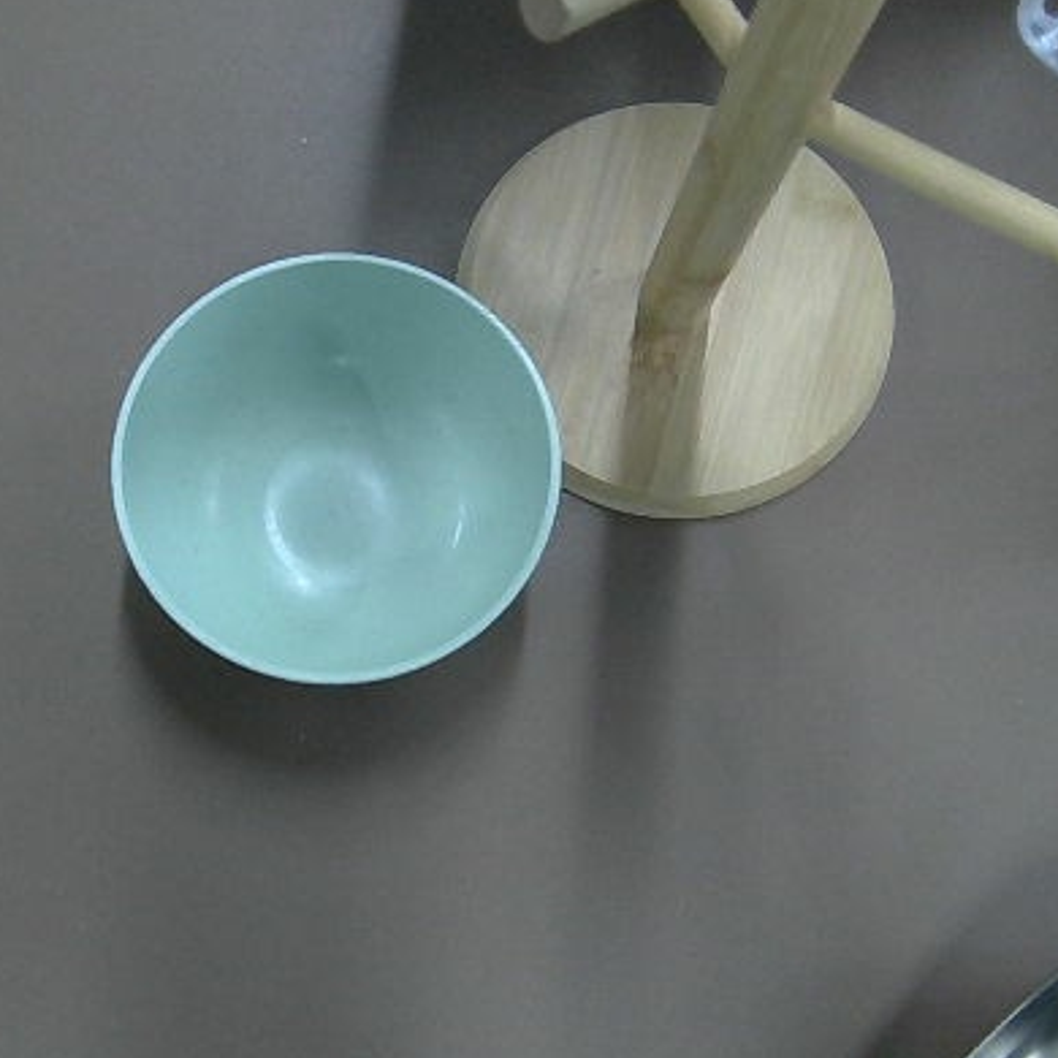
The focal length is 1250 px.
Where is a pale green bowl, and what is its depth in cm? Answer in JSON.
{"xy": [337, 440], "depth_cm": 42.7}
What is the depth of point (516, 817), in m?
0.410
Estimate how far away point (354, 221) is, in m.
0.454
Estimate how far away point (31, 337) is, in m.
0.448
